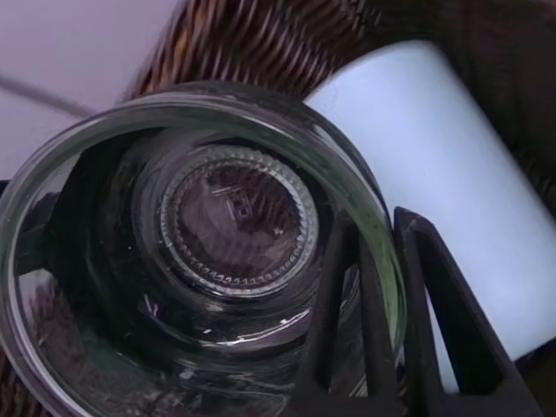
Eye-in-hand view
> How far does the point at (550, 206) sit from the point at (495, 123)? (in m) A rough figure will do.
0.04m.
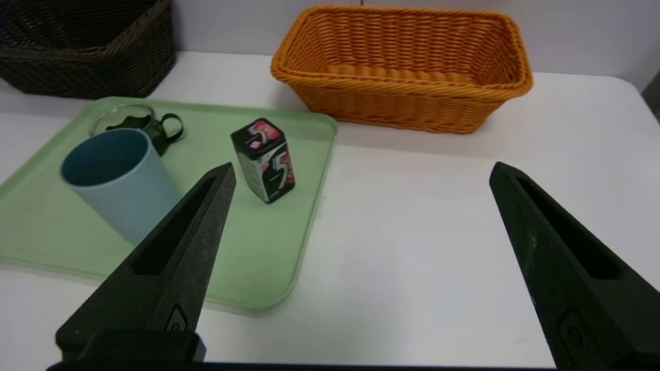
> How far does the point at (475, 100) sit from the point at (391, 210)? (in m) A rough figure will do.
0.15m.
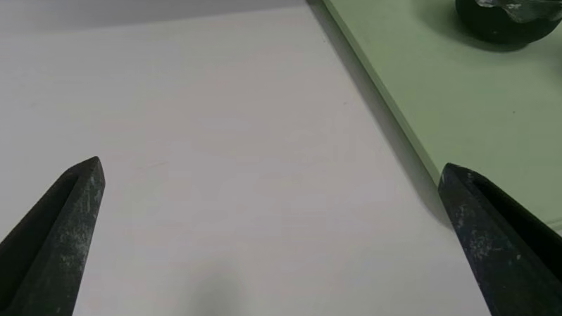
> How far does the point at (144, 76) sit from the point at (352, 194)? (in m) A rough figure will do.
0.15m.
